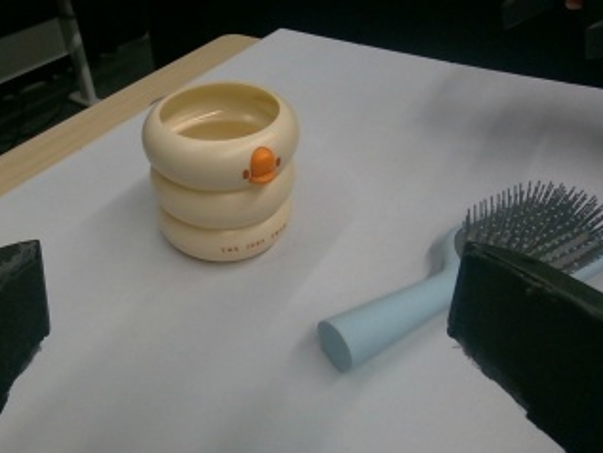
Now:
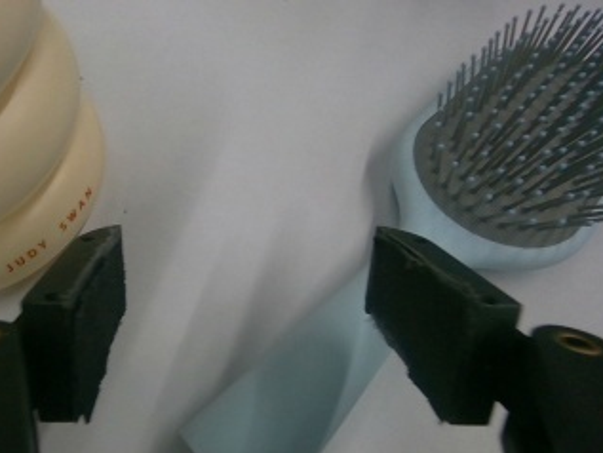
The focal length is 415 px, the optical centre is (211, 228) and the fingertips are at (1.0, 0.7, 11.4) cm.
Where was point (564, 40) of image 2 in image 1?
[540, 197]
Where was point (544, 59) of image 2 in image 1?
[531, 205]
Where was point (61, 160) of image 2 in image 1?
[280, 206]
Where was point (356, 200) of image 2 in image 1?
[421, 262]
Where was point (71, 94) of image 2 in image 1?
[292, 180]
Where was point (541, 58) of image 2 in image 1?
[528, 204]
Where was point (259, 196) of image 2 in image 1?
[366, 249]
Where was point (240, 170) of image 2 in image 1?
[357, 236]
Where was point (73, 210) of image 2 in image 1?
[277, 230]
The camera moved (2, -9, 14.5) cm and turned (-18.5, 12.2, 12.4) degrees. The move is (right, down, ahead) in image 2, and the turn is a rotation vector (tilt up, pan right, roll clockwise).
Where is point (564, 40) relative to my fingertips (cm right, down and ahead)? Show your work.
Same point in image 1: (540, 197)
Lens distortion: small
With the camera's turn undone = (540, 197) rotated by (18.5, -12.2, -12.4) degrees = (412, 7)
Disparity in x = 412 - 564 = -152 px
Pixels from centre = 412 - 211 = 201 px
Depth = (focal length * move right - pixels from centre * move ahead) / disparity = (415 * 2 - 201 * 14.5) / (-152) = (830 - 2914.5) / (-152) = -2084.5 / (-152) = 13.7 cm
Right of the camera ≈ 11.8 cm
Down from the camera ≈ -6.3 cm
From the fingertips = (right, down, depth) - fingertips = (11.8, -6.3, 13.7) - (1.0, 0.7, 11.4) = (10.8, -7.0, 2.3) cm
Would closing now pinch that exact spot? no
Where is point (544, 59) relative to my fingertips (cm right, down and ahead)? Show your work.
Same point in image 1: (531, 205)
Lens distortion: small
With the camera's turn undone = (531, 205) rotated by (18.5, -12.2, -12.4) degrees = (405, 17)
Disparity in x = 405 - 544 = -139 px
Pixels from centre = 405 - 211 = 194 px
Depth = (focal length * move right - pixels from centre * move ahead) / disparity = (415 * 2 - 194 * 14.5) / (-139) = (830 - 2813) / (-139) = -1983 / (-139) = 14.3 cm
Right of the camera ≈ 11.7 cm
Down from the camera ≈ -5.8 cm
From the fingertips = (right, down, depth) - fingertips = (11.7, -5.8, 14.3) - (1.0, 0.7, 11.4) = (10.7, -6.5, 2.9) cm
Would closing now pinch that exact spot? no
